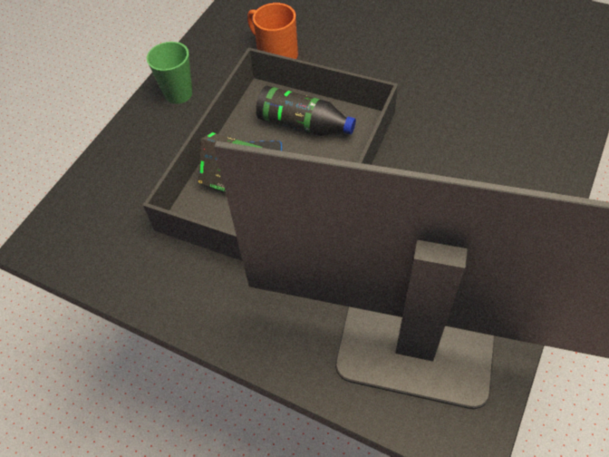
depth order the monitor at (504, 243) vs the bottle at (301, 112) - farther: bottle
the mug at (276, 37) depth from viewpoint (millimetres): 1211
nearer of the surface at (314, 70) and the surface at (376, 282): surface at (376, 282)
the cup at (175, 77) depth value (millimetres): 1165
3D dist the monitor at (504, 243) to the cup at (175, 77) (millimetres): 737
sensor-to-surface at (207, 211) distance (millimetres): 1077
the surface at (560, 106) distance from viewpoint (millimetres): 1180
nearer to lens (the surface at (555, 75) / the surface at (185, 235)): surface at (185, 235)
